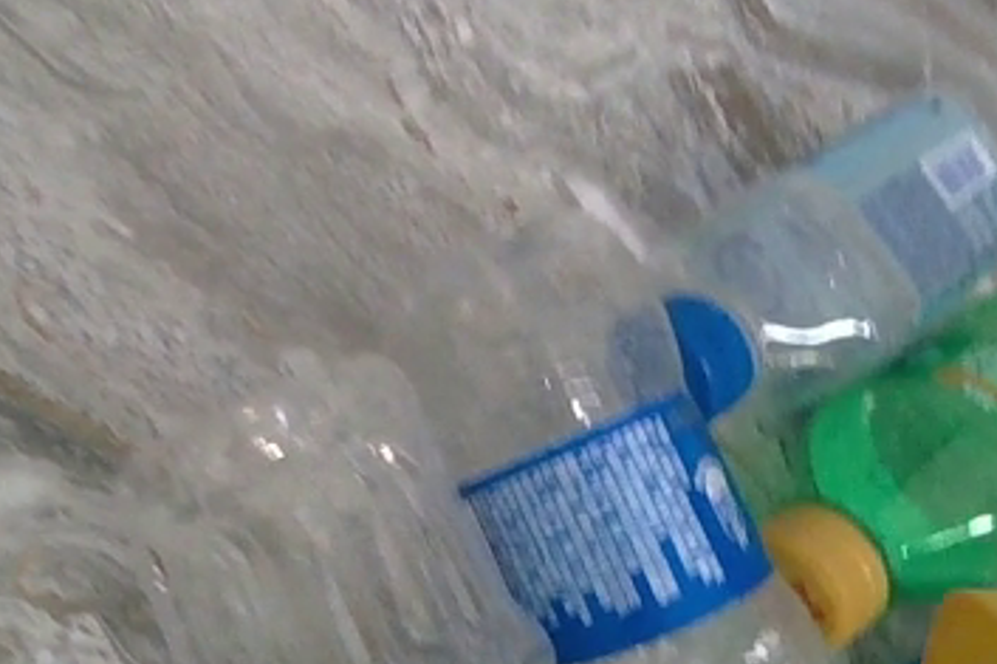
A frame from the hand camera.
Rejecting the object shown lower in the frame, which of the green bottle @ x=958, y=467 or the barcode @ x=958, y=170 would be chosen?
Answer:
The barcode
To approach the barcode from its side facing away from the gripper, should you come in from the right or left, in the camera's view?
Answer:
Right
